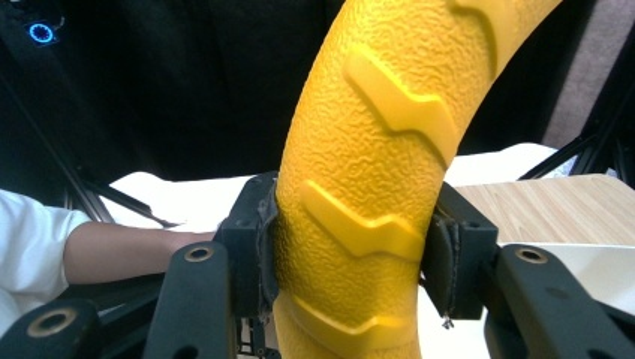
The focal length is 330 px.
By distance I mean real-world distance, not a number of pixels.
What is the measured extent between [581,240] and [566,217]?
1.64 inches

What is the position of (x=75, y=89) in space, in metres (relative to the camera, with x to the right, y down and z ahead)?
(-0.880, -0.329, 1.178)

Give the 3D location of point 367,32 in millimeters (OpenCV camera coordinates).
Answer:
(10, -30, 66)

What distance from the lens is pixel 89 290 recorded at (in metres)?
0.442

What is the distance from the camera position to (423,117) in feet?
0.218

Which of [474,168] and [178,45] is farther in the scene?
[474,168]

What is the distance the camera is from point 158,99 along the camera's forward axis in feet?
4.047

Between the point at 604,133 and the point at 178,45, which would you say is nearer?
the point at 178,45

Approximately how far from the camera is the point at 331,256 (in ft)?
0.248

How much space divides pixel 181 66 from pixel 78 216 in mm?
846

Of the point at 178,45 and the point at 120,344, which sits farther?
the point at 178,45

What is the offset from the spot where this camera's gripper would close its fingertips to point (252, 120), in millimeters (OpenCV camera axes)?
(-265, -239, 1179)

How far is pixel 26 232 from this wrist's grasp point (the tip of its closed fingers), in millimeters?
453

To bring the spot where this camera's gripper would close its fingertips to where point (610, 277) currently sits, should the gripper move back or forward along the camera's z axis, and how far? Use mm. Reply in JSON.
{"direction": "forward", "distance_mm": 126}

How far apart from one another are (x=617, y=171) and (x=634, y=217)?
0.968 m

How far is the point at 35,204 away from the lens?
0.419 m

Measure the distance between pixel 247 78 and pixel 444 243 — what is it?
3.927ft

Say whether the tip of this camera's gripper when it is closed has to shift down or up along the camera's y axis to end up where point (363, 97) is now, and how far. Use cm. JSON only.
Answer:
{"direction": "up", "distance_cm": 2.3}

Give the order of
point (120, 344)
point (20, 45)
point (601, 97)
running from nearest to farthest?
point (120, 344) → point (20, 45) → point (601, 97)

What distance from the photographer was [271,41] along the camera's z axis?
1.104 meters

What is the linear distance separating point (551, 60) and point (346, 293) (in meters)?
1.569

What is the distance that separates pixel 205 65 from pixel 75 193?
2.498 ft

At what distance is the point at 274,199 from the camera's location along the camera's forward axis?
0.280ft

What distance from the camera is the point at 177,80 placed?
3.854 feet

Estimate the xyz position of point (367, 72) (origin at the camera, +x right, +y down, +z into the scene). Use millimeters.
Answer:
(10, -22, 66)

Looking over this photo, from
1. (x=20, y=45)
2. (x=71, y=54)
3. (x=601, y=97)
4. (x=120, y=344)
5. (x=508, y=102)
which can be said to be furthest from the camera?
(x=508, y=102)

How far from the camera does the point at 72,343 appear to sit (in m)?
0.050
